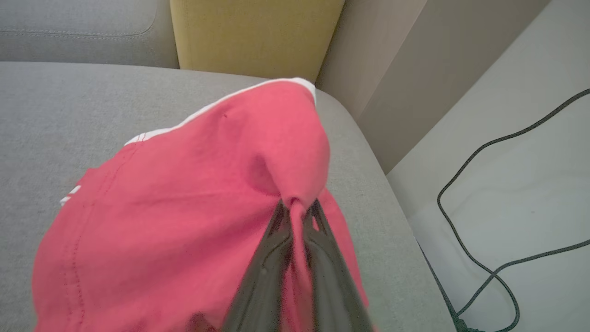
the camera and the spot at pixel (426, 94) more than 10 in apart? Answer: Yes.
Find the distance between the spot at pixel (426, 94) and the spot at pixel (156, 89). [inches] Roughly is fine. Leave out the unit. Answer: 19
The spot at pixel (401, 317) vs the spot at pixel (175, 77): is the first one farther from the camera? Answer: No.
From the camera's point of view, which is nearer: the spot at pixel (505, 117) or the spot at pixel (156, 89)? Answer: spot at pixel (156, 89)
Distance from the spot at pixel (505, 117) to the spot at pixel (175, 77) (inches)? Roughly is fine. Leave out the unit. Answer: 23
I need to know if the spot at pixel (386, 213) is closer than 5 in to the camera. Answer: No.
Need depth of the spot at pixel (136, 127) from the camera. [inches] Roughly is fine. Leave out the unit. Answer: 10
